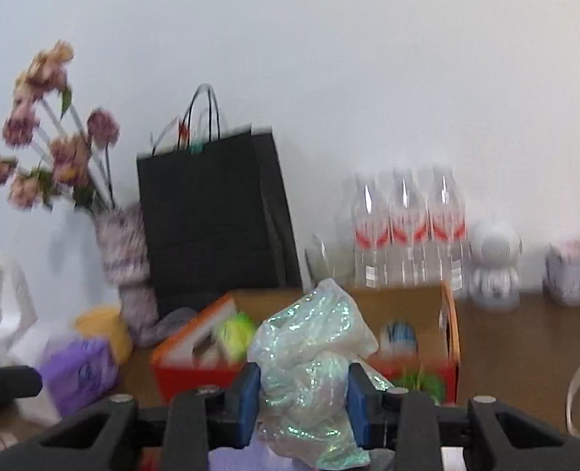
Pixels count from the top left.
Operator: Which is nearest the camera out of the surface at x=449, y=264 and the surface at x=367, y=418?
Robot: The surface at x=367, y=418.
Operator: Which is nearest the camera out of the surface at x=274, y=423 and the surface at x=190, y=425?
Robot: The surface at x=190, y=425.
Operator: Which is nearest the camera out of the surface at x=61, y=274 and the surface at x=190, y=88?
Robot: The surface at x=190, y=88.
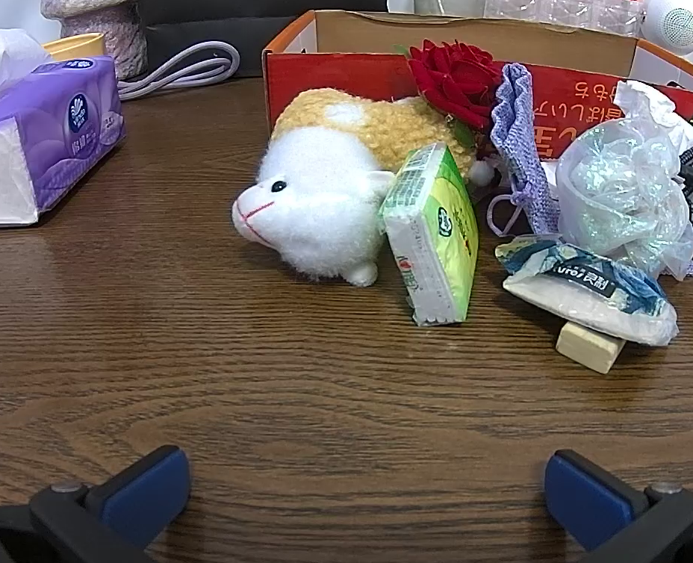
Operator: Which is nearest the camera out of the surface at x=673, y=81 and the surface at x=281, y=560?
Robot: The surface at x=281, y=560.
Operator: Which is nearest the camera out of the surface at x=22, y=60 and the surface at x=199, y=420?
Robot: The surface at x=199, y=420.
Operator: Which is nearest the camera out of the surface at x=21, y=372 and the surface at x=154, y=68?
Robot: The surface at x=21, y=372.
